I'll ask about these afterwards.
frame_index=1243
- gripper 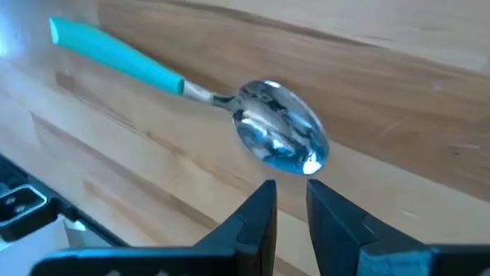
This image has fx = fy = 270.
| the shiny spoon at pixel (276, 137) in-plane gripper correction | 0.3 inches to the left, 0.6 inches up |
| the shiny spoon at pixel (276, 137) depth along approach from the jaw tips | 0.9 inches |
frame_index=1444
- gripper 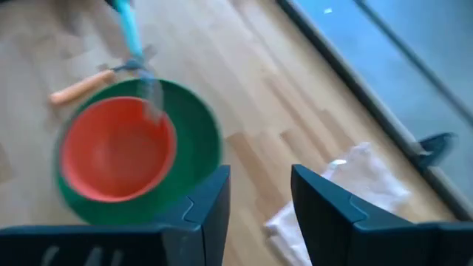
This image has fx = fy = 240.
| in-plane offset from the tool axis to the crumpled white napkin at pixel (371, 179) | 8.8 inches to the right, 6.8 inches down |
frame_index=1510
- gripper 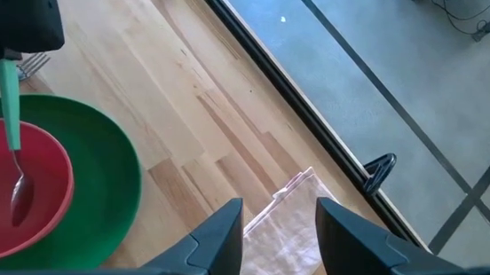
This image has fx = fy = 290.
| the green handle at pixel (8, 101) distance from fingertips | 13.4 inches |
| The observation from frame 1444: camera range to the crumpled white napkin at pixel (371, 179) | 16.9 inches |
